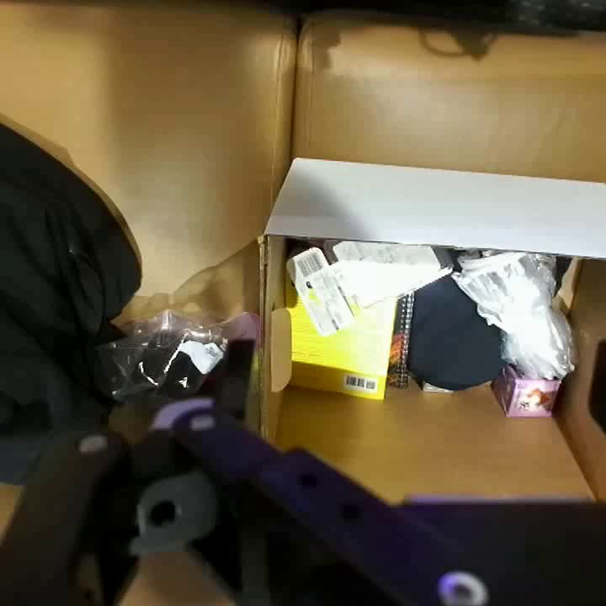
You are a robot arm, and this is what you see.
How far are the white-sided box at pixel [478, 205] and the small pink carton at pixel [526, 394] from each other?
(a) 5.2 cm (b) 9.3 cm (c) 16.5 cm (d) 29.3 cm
(d) 29.3 cm
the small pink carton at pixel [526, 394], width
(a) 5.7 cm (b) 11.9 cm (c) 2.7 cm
(a) 5.7 cm
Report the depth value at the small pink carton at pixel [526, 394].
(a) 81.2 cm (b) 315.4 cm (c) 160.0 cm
(a) 81.2 cm
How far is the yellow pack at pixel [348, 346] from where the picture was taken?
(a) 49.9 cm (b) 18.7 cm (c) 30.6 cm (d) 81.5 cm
(d) 81.5 cm
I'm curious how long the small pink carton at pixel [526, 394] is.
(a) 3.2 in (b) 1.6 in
(a) 3.2 in
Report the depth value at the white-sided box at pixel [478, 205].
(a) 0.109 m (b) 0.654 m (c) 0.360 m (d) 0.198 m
(b) 0.654 m
